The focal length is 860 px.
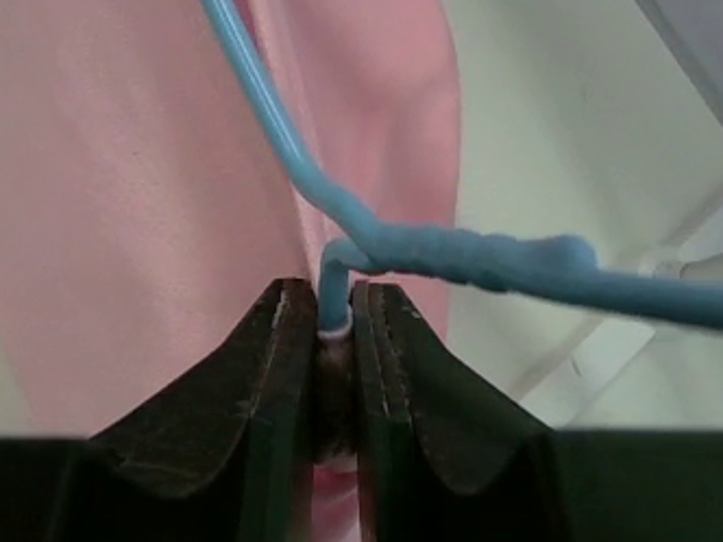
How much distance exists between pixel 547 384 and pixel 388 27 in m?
0.219

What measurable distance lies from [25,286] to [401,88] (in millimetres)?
219

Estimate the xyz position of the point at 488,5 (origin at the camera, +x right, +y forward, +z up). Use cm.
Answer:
(8.3, 54.7, 17.3)

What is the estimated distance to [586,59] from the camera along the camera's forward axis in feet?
1.887

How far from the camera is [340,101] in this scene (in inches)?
17.54

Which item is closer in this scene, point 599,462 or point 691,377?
point 599,462

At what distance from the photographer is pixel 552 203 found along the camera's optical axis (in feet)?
1.777

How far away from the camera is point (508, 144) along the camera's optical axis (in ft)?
1.755

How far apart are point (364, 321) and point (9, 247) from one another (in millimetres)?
310

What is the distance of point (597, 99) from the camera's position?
1.879ft

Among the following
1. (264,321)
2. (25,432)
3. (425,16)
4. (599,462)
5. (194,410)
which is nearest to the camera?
(599,462)

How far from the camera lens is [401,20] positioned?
46.1 cm

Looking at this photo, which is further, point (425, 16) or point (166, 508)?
point (425, 16)

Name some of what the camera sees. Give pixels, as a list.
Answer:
- t-shirt [114,96]
- light-blue wire hanger [364,242]

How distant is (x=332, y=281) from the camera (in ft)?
0.429

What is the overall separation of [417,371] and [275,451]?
2.4cm

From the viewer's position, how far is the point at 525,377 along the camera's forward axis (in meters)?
0.510

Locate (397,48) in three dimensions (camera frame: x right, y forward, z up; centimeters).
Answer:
(1.9, 45.8, 12.1)
